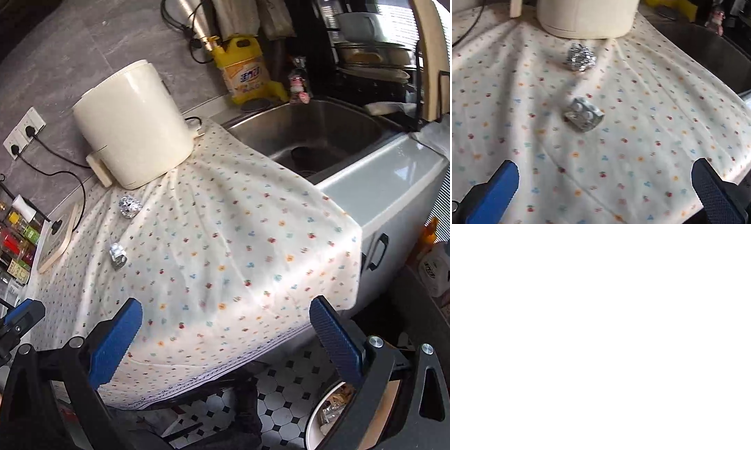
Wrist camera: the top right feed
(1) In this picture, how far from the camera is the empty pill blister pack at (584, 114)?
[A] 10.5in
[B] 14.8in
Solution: [A] 10.5in
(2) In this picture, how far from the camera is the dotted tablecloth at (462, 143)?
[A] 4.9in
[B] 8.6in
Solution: [B] 8.6in
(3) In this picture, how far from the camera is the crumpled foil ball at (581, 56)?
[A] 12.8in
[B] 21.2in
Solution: [A] 12.8in
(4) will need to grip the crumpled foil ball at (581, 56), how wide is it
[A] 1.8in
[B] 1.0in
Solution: [A] 1.8in
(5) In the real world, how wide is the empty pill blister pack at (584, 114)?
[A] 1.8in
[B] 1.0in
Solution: [A] 1.8in
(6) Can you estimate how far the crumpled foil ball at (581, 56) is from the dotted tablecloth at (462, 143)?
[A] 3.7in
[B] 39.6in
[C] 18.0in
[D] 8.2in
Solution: [D] 8.2in
